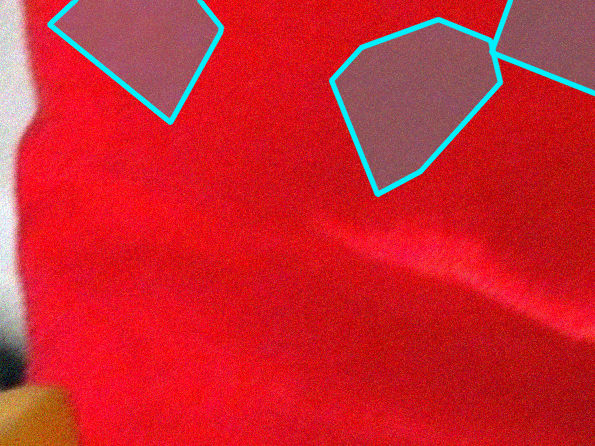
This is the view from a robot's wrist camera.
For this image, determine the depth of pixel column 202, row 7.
0.12 meters
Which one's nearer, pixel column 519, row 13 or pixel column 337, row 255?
pixel column 519, row 13
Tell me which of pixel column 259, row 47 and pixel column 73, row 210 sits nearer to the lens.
pixel column 259, row 47
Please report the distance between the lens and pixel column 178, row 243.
0.13 meters
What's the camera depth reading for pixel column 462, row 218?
0.10 meters
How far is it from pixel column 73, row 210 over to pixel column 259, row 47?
0.05 meters
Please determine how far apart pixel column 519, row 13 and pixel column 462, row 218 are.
0.03 meters
